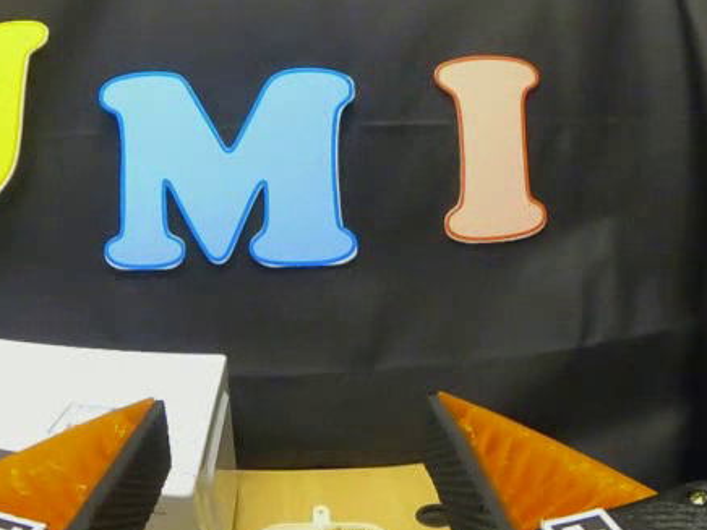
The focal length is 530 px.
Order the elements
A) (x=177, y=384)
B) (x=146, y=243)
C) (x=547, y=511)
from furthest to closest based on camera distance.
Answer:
(x=146, y=243) > (x=177, y=384) > (x=547, y=511)

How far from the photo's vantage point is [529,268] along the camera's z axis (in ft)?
2.422

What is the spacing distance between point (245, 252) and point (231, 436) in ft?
0.906

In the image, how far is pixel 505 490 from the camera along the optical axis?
0.103m

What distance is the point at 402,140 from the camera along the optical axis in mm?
684

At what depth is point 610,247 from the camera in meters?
0.753

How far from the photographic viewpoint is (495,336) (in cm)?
74.2

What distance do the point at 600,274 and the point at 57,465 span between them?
79.8cm

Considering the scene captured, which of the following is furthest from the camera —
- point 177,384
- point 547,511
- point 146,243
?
point 146,243

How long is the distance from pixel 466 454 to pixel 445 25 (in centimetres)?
71.5

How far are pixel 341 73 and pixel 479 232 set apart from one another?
31.6cm

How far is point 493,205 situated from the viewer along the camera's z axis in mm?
718

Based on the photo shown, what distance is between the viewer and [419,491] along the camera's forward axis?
0.676 meters

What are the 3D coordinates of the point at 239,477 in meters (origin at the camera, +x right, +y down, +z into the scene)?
(-0.156, 0.361, 0.692)

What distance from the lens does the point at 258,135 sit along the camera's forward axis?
64.8 cm

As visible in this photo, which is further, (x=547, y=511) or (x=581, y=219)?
(x=581, y=219)

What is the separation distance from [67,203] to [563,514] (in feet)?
2.268

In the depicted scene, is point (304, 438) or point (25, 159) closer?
point (25, 159)

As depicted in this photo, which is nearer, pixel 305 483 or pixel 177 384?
pixel 177 384

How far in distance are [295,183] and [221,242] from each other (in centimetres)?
13.1

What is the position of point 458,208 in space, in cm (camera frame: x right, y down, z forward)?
(14.7, -8.6, 71.0)

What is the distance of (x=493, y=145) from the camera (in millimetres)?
706

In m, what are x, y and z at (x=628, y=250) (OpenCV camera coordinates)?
(0.446, -0.010, 0.756)
